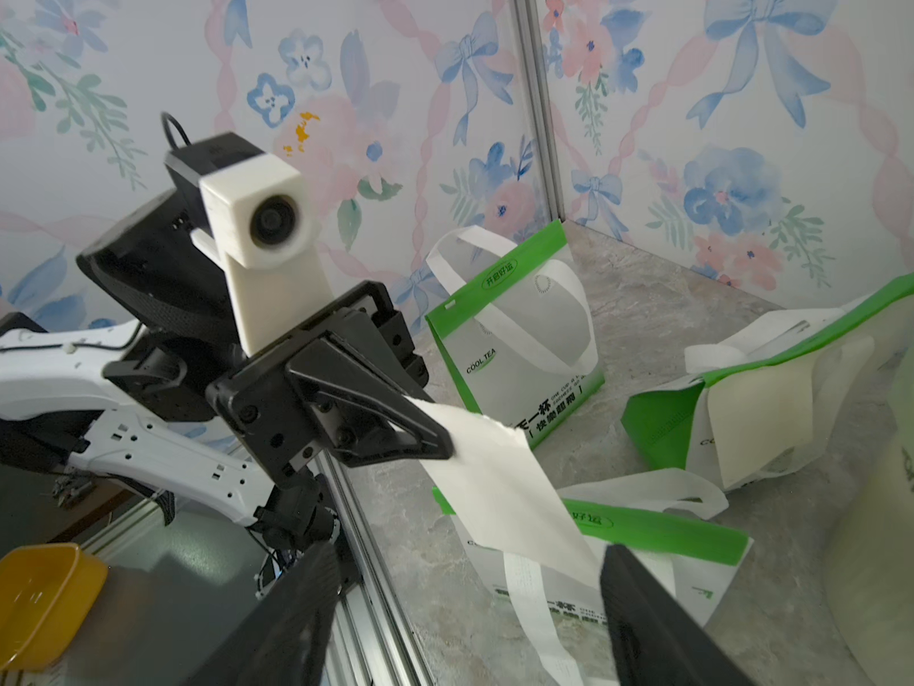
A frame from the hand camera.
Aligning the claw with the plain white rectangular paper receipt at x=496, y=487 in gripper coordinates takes 0.6 cm right and 2.7 cm down.
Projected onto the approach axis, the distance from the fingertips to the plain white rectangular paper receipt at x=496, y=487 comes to 5.0 cm.
